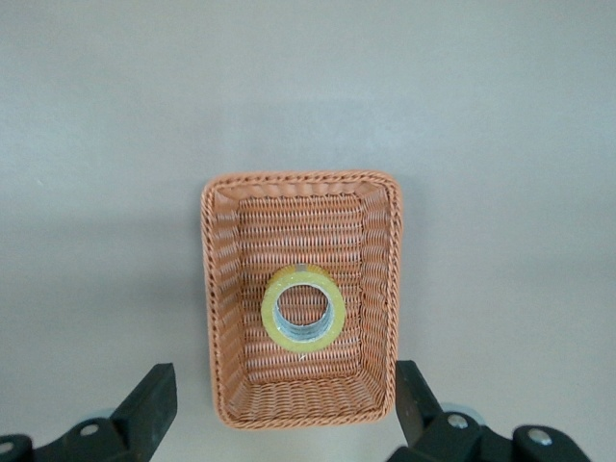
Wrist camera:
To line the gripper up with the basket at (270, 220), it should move 1.6 inches left and 1.4 inches up.
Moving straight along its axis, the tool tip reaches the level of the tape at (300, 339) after 12.7 inches.
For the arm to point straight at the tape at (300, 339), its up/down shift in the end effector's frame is 4.8 inches down.
